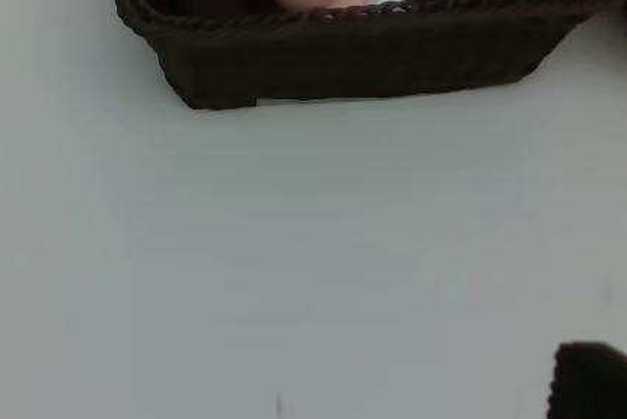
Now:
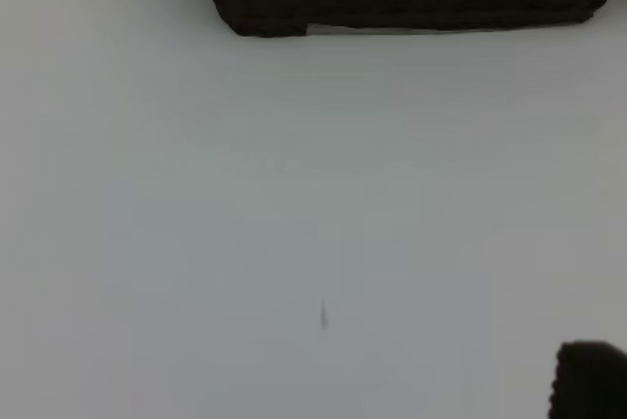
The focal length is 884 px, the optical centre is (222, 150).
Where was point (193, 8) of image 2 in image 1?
[146, 79]
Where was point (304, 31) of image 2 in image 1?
[253, 103]
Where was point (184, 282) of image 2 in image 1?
[151, 381]
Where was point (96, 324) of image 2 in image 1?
out of view
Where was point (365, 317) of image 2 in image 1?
[319, 407]
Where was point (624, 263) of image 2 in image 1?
[553, 337]
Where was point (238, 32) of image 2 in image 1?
[190, 106]
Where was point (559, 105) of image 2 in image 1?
[494, 173]
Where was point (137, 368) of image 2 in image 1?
out of view
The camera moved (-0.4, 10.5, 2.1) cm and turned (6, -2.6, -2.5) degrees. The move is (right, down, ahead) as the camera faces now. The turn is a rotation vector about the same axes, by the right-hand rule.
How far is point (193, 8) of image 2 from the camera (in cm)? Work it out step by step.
Same point in image 1: (146, 79)
Lens distortion: small
Without the rotation = (146, 79) rotated by (-6, 2.6, 2.5) degrees = (188, 169)
Shift in y = 169 - 8 = 161 px
Pixels from centre = 169 - 150 = 19 px
Depth = (focal length * move down - pixels from centre * move ahead) / shift = (884 * 10.5 - 19 * 2.1) / 161 = (9282 - 39.9) / 161 = 9242.1 / 161 = 57.4 cm
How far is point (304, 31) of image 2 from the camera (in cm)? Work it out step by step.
Same point in image 1: (253, 103)
Lens distortion: small
Without the rotation = (253, 103) rotated by (-6, 2.6, 2.5) degrees = (293, 198)
Shift in y = 198 - 31 = 167 px
Pixels from centre = 198 - 150 = 48 px
Depth = (focal length * move down - pixels from centre * move ahead) / shift = (884 * 10.5 - 48 * 2.1) / 167 = (9282 - 100.8) / 167 = 9181.2 / 167 = 55.0 cm
